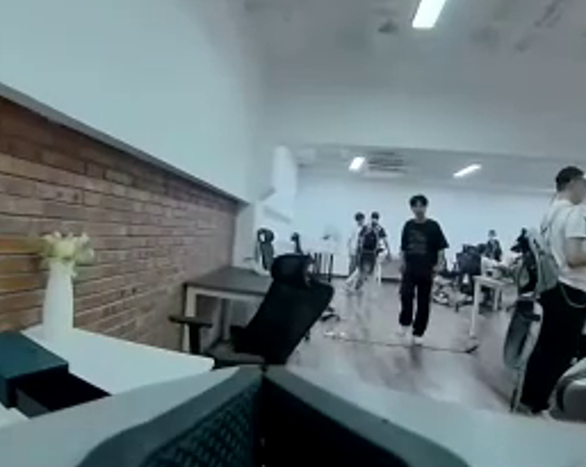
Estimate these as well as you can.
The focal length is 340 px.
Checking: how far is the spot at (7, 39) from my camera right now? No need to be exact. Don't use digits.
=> Fifty-seven centimetres.
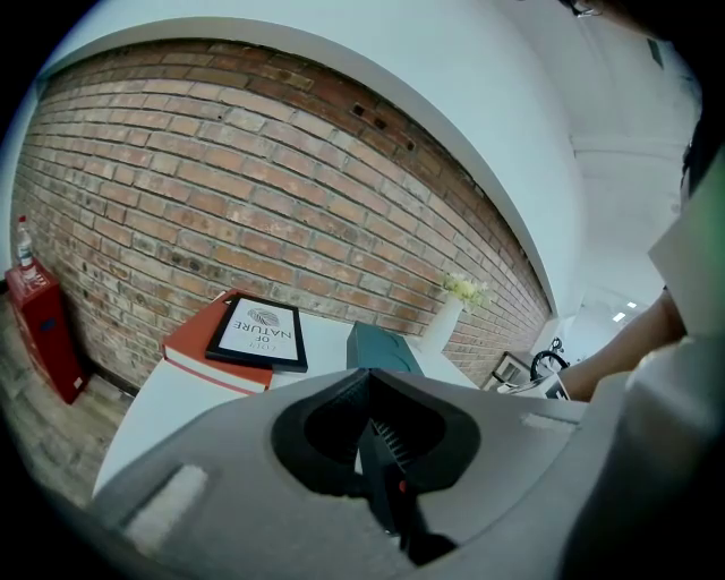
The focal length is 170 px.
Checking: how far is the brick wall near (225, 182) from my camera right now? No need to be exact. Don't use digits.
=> Thirty-two centimetres.
